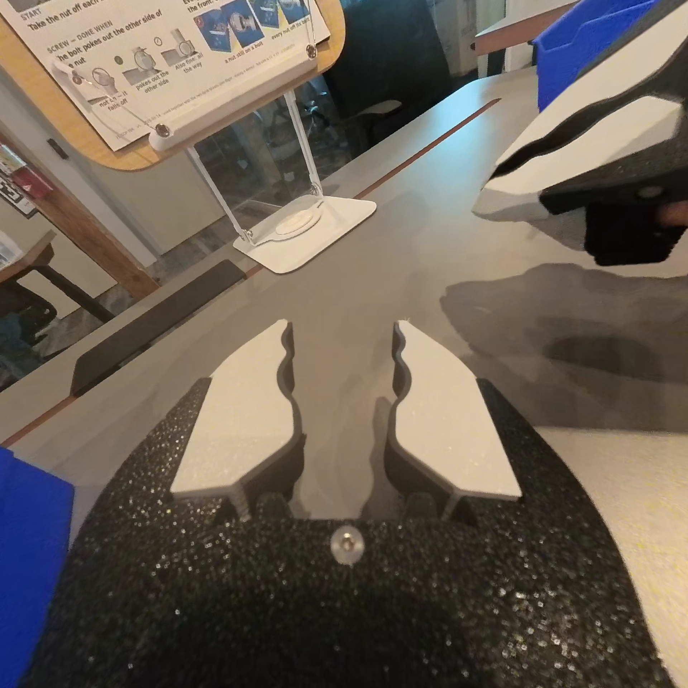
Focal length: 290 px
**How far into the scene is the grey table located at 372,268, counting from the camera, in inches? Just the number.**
11.7

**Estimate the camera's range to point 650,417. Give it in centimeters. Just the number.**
13.2

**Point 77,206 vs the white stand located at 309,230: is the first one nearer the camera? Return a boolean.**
False

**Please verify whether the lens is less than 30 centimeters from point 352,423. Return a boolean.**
True

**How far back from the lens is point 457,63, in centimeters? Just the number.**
316.8

